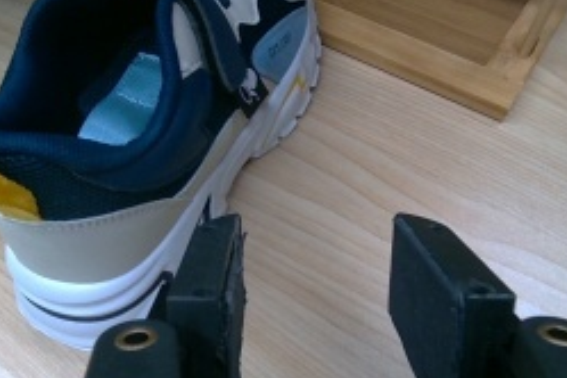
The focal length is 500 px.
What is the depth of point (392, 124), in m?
0.25
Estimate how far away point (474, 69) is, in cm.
24.8
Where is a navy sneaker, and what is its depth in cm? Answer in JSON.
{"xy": [162, 78], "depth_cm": 15.9}
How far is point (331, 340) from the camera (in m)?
0.20
